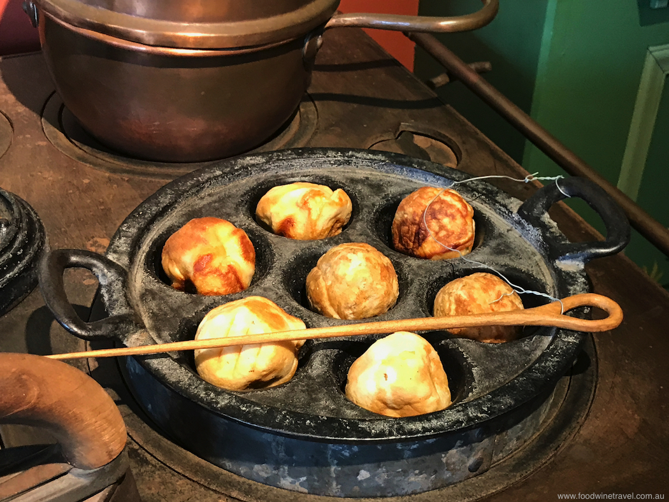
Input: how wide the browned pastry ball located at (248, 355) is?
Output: roughly 5.2 cm
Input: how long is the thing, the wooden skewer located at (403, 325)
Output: roughly 26.4 cm
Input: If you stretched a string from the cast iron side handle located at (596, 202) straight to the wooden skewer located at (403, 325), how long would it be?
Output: roughly 13.3 cm
